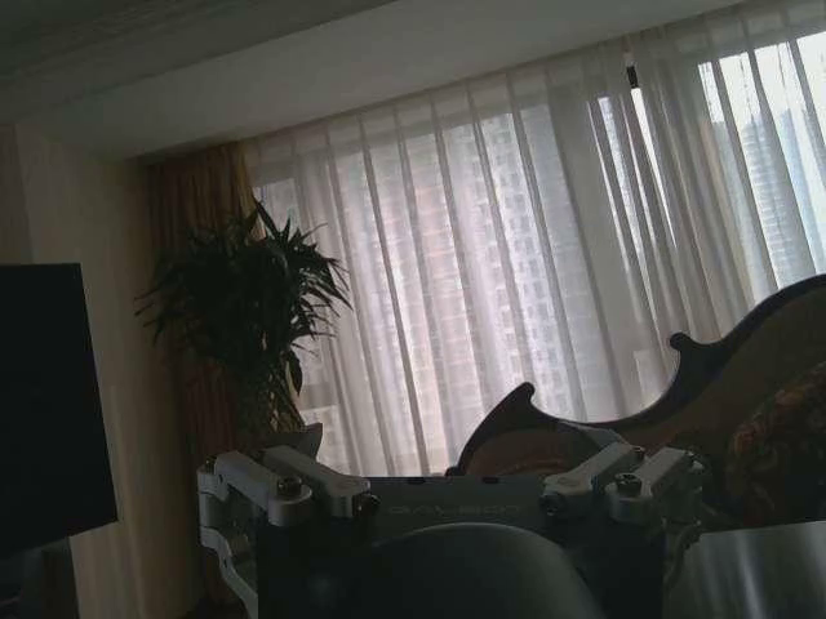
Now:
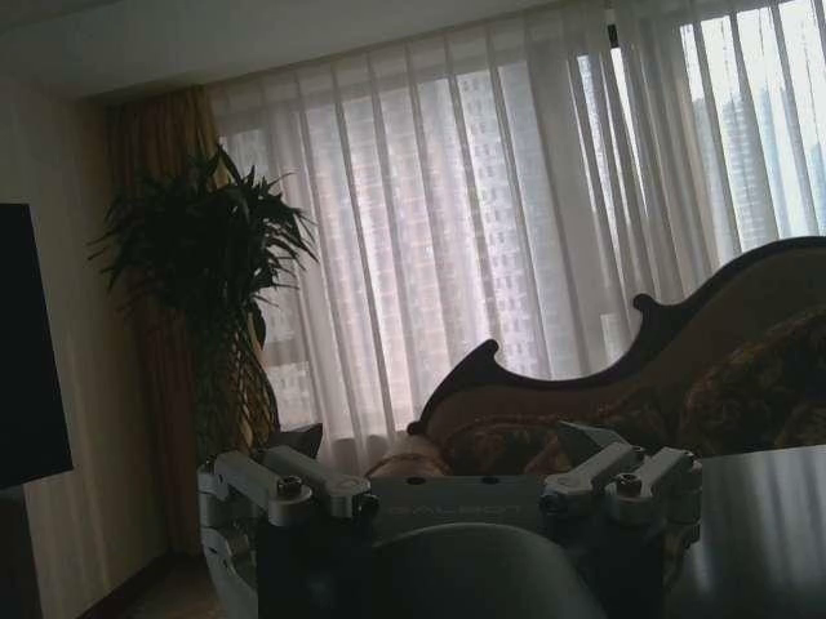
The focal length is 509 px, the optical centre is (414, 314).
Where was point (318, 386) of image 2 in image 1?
[353, 433]
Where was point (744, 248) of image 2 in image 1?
[780, 285]
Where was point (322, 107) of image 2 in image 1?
[350, 156]
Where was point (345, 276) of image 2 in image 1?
[376, 320]
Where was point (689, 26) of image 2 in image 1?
[708, 64]
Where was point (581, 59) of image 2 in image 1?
[602, 101]
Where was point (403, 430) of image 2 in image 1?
[439, 472]
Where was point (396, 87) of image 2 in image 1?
[422, 133]
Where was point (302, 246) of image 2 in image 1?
[336, 294]
